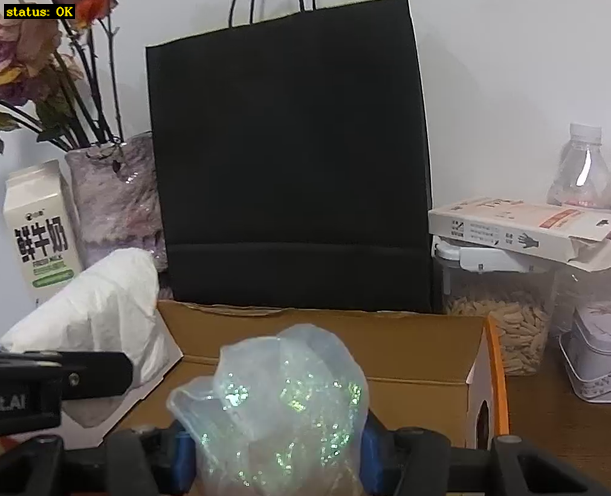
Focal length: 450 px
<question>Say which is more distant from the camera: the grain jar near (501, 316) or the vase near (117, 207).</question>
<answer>Looking at the grain jar near (501, 316) and the vase near (117, 207), the one further back is the vase.</answer>
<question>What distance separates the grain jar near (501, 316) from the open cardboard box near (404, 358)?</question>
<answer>The 3D distance between the grain jar near (501, 316) and the open cardboard box near (404, 358) comes to 3.6 inches.</answer>
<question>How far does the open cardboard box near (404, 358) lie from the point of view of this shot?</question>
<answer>From the viewpoint of this photo, the open cardboard box near (404, 358) is 14.7 inches away.</answer>
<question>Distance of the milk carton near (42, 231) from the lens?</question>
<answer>As far as I can tell, the milk carton near (42, 231) is 16.7 inches from the camera.</answer>
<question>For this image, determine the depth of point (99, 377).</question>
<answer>The distance between the camera and point (99, 377) comes out to 6.0 inches.</answer>
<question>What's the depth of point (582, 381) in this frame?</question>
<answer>From the lens, point (582, 381) is about 12.2 inches away.</answer>
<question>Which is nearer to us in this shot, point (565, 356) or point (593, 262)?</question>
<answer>Of point (565, 356) and point (593, 262), the one in front from the camera's view is point (593, 262).</answer>
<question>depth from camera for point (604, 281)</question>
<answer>From where the picture was taken, point (604, 281) is about 14.2 inches away.</answer>
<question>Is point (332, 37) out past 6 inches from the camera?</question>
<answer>Yep</answer>
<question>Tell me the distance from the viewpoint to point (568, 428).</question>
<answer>Relative to the camera, point (568, 428) sits at a depth of 11.4 inches.</answer>
